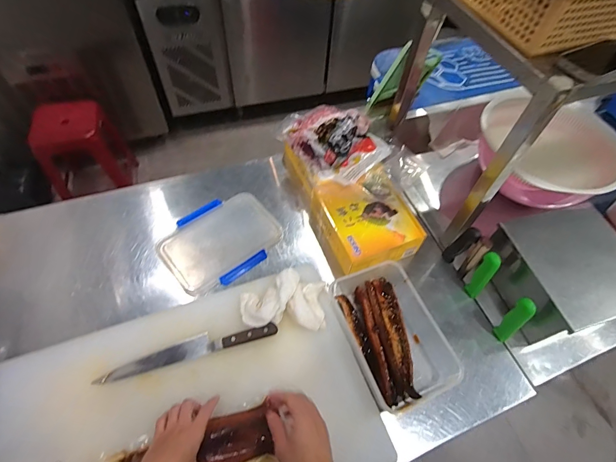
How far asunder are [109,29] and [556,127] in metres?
1.706

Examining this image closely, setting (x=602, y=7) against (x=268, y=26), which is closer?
(x=602, y=7)

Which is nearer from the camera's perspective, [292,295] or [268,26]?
[292,295]

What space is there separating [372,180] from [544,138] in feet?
1.742

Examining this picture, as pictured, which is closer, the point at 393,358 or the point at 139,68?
the point at 393,358

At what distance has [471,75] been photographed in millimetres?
1143

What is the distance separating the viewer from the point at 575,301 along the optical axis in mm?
622

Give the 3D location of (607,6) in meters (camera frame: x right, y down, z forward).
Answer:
(0.410, -0.307, 0.462)

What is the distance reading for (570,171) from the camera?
882 millimetres

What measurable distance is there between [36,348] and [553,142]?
49.87 inches

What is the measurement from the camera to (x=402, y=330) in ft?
2.216

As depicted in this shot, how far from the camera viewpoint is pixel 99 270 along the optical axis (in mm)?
742

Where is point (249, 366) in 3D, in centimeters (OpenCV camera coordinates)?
(-10.4, 24.3, 63.1)

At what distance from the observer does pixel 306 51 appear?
2656 millimetres

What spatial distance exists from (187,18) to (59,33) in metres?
0.503

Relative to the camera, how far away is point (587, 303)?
0.620 metres

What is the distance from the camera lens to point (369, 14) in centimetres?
247.2

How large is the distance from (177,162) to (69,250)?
1.313 m

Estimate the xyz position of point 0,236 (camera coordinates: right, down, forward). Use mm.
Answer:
(-675, 12, 789)

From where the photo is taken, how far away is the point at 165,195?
2.793 ft

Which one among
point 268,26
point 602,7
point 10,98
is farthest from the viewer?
point 268,26

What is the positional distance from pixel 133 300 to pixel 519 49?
31.71 inches

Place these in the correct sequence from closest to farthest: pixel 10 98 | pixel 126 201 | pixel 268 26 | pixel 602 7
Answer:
pixel 602 7 < pixel 126 201 < pixel 10 98 < pixel 268 26
